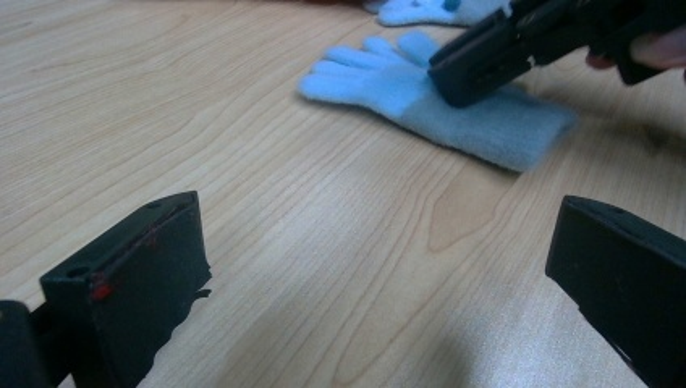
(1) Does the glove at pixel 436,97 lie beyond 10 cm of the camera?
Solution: Yes
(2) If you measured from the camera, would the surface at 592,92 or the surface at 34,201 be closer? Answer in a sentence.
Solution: Between the surface at 592,92 and the surface at 34,201, the one that comes first in depth is the surface at 34,201.
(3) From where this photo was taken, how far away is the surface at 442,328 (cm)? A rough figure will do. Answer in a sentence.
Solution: As far as I can tell, the surface at 442,328 is 11 cm from the camera.
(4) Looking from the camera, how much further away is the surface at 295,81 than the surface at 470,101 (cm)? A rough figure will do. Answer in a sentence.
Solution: The distance from the camera to the surface at 295,81 exceeds that to the surface at 470,101 by 3 cm.
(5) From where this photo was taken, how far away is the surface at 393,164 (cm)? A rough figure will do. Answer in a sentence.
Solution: Relative to the camera, the surface at 393,164 sits at a depth of 16 cm.
